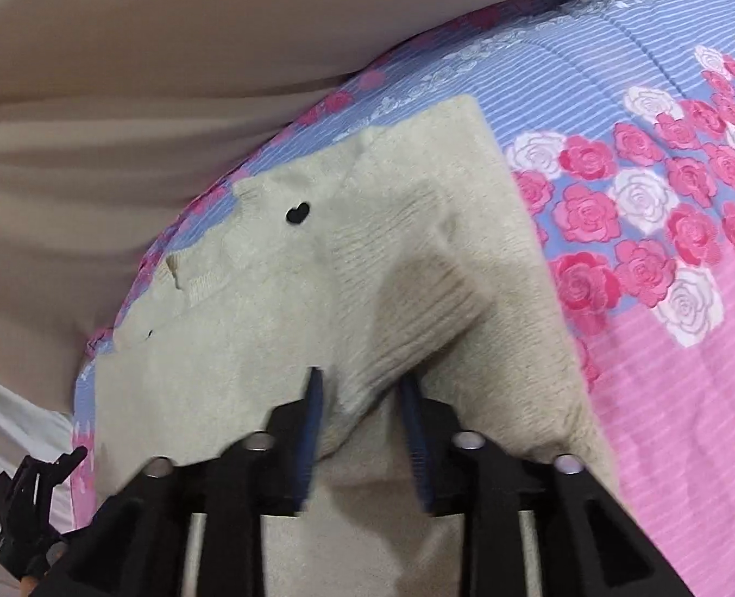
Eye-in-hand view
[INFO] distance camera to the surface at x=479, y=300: 10.3 cm
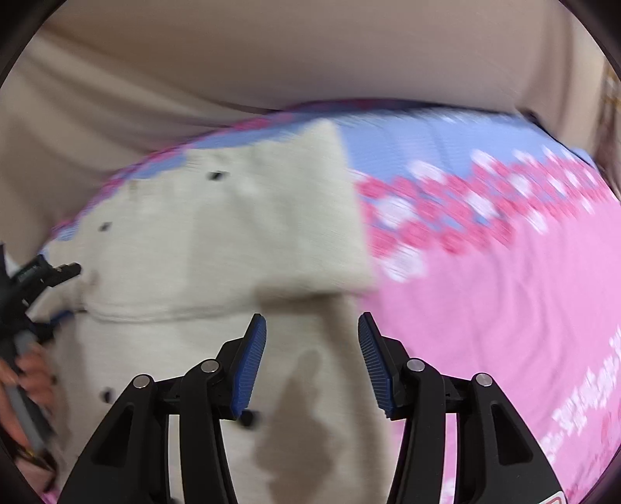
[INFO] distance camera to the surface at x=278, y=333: 17.8 cm
